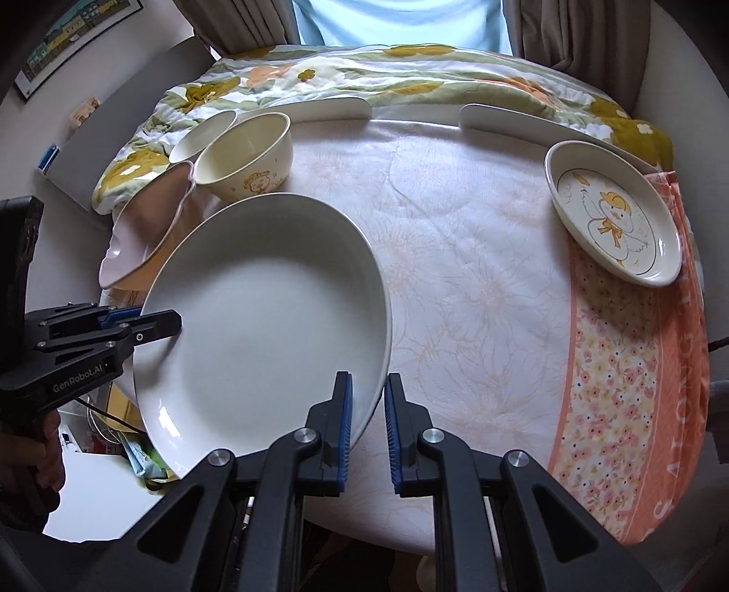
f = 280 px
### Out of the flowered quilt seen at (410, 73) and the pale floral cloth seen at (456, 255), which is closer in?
The nearer one is the pale floral cloth.

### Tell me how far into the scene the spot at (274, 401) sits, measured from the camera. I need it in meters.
About 0.145 meters.

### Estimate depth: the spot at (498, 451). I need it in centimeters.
It's about 14.9 centimeters away.

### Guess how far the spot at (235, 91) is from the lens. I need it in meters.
Its depth is about 0.756 meters.

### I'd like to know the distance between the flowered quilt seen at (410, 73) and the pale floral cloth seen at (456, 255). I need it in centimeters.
Best guess: 82.8 centimeters.

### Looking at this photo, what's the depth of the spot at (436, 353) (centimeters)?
I'd say 18.1 centimeters.

